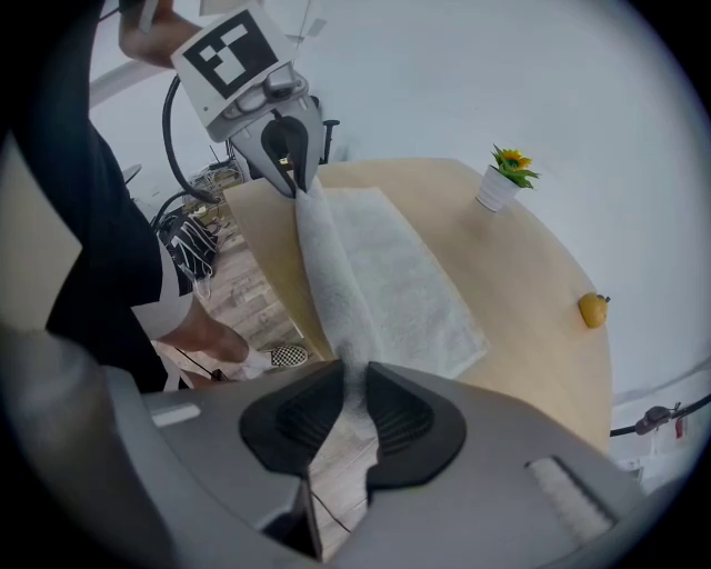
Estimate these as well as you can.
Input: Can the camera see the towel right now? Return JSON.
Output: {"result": true}
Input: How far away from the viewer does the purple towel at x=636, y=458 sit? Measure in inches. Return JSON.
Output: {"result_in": null}
